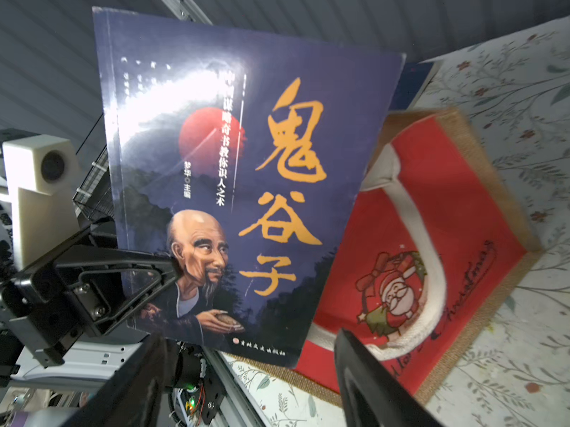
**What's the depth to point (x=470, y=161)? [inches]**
9 in.

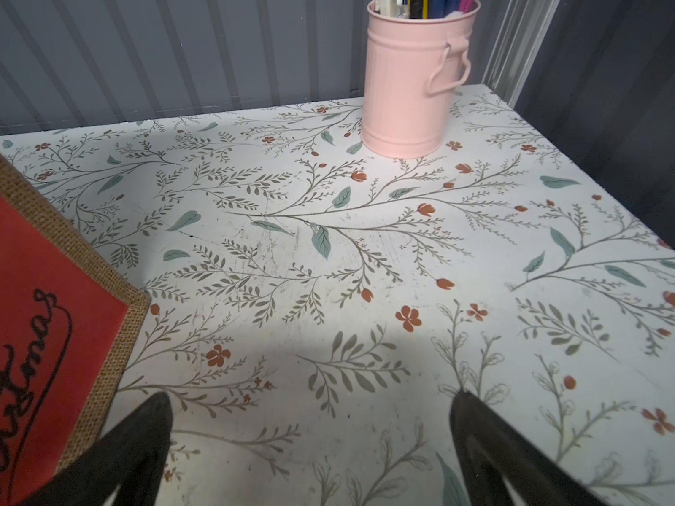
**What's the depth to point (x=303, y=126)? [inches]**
14 in.

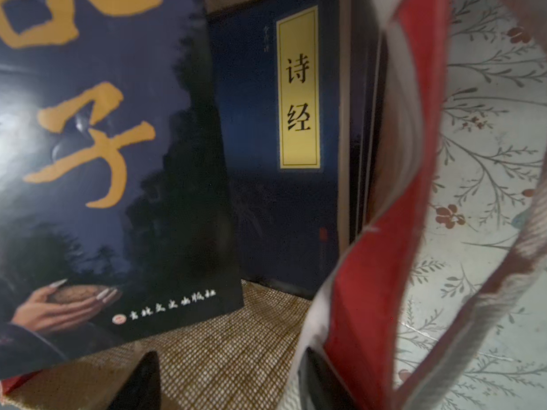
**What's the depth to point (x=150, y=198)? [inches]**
4 in.

